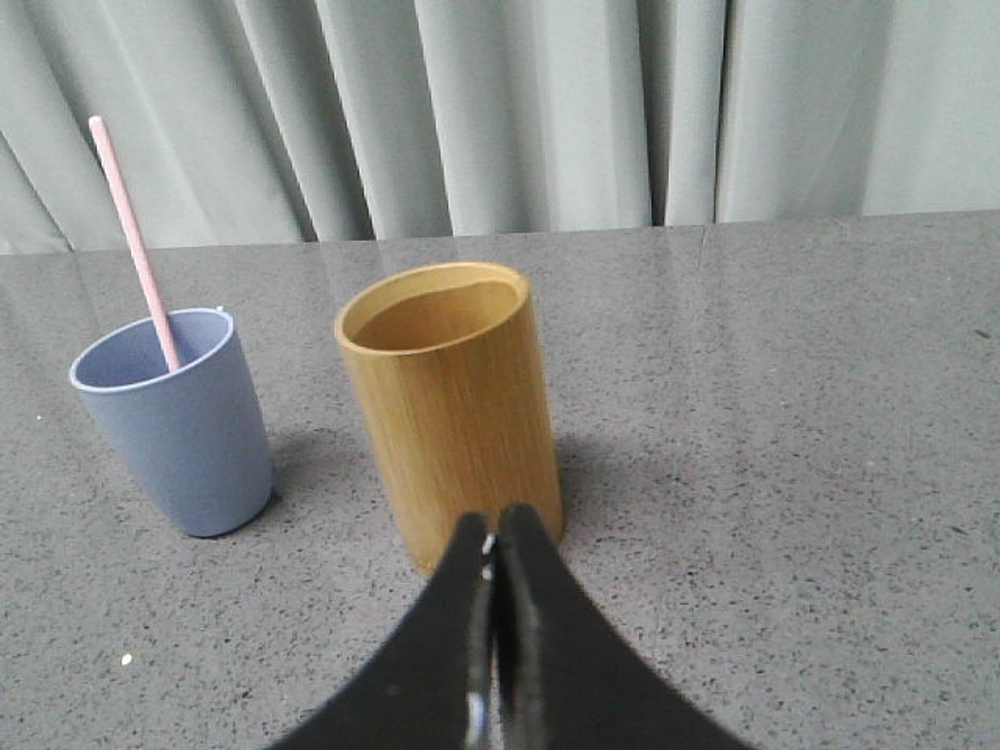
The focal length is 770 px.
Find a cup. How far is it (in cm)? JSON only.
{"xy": [185, 428], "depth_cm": 36.5}
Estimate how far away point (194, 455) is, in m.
0.374
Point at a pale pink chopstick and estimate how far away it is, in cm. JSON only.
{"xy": [99, 132], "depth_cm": 39.2}
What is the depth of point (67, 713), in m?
0.329
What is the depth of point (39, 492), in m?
0.475
